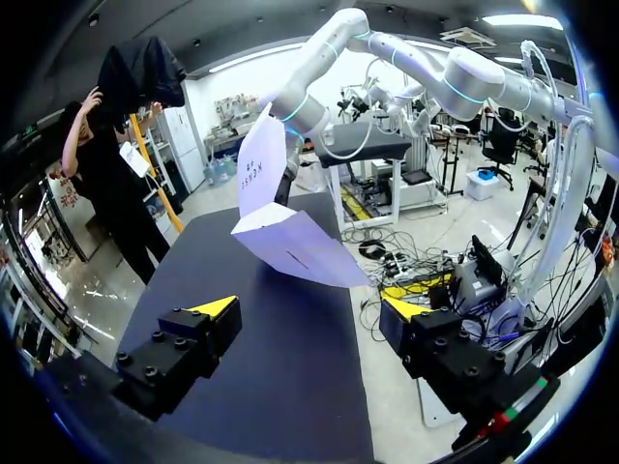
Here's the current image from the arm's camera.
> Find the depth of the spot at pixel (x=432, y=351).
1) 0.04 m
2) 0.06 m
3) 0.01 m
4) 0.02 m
2) 0.06 m
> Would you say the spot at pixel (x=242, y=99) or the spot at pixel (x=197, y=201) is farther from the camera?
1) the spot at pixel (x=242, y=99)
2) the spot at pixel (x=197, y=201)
1) the spot at pixel (x=242, y=99)
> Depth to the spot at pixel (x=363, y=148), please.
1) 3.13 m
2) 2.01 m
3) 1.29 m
3) 1.29 m
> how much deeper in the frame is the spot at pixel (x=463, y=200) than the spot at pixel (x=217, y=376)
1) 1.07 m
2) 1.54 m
2) 1.54 m
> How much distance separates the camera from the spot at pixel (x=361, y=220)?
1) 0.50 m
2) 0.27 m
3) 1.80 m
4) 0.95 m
3) 1.80 m
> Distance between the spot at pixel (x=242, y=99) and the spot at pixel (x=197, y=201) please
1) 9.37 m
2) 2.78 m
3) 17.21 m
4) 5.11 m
2) 2.78 m
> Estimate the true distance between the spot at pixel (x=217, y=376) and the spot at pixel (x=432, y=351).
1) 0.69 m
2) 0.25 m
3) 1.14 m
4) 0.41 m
4) 0.41 m
